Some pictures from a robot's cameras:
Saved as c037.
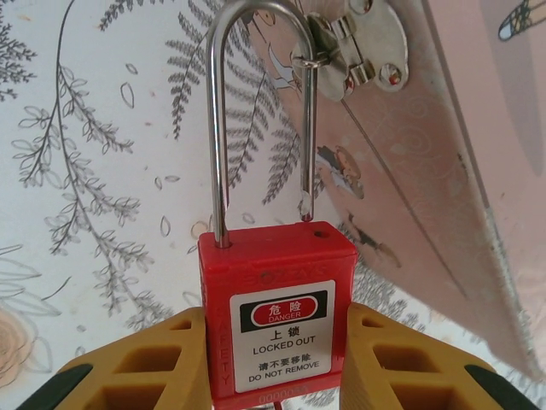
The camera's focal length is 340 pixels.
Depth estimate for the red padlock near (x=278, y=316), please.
3.1 inches
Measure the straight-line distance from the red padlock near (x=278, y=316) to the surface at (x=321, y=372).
0.9 inches
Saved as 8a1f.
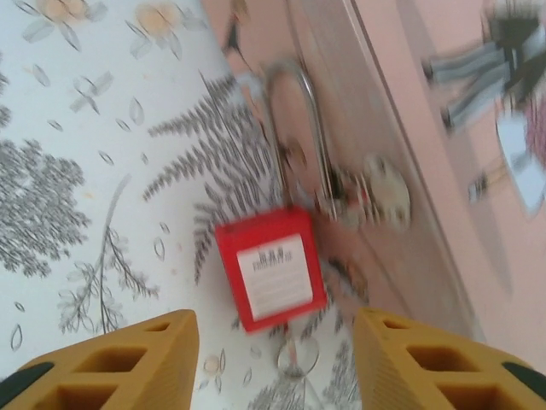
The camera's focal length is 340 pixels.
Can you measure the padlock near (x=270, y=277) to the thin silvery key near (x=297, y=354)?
2.3 inches
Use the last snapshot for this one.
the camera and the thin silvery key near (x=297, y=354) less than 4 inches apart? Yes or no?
No
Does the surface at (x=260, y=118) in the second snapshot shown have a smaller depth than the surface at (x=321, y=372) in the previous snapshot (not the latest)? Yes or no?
No
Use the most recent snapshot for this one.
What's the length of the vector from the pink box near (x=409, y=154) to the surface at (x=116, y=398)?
3.4 inches
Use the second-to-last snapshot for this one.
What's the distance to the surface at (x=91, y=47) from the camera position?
4.5 inches
